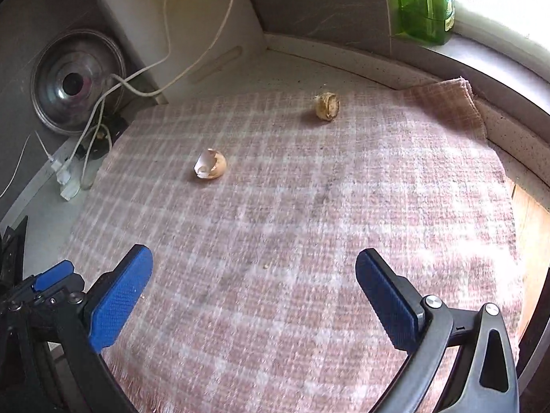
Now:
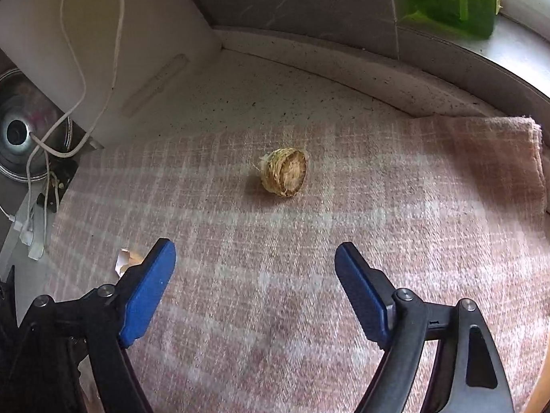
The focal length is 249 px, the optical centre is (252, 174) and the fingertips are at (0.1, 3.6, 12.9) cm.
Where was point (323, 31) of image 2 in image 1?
[348, 40]
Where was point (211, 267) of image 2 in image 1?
[279, 159]
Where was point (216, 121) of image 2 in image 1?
[272, 89]
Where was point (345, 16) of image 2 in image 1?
[362, 31]
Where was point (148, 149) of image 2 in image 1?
[218, 101]
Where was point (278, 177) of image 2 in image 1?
[327, 104]
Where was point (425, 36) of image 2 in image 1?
[407, 43]
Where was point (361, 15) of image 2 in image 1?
[372, 31]
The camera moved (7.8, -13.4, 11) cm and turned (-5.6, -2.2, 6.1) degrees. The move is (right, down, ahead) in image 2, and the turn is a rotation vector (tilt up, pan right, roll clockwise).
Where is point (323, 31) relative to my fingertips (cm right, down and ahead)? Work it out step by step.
Match in image 1: (348, 40)
Lens distortion: too large to triangulate
Estimated depth: about 22.3 cm
Right of the camera: about 7.5 cm
Down from the camera: about -15.1 cm
From the fingertips = (right, down, depth) - fingertips = (7.5, -15.1, 22.3) - (0.1, 3.6, 12.9) = (7.4, -18.7, 9.4) cm
Would the fingertips close on that exact spot? no
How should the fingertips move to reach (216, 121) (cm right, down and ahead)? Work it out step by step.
Match in image 1: (272, 89)
Lens distortion: too large to triangulate
Estimated depth: about 30.3 cm
Right of the camera: about -4.5 cm
Down from the camera: about -6.6 cm
From the fingertips = (right, down, depth) - fingertips = (-4.5, -6.6, 30.3) - (0.1, 3.6, 12.9) = (-4.6, -10.2, 17.4) cm
Would the fingertips close on that exact spot? no
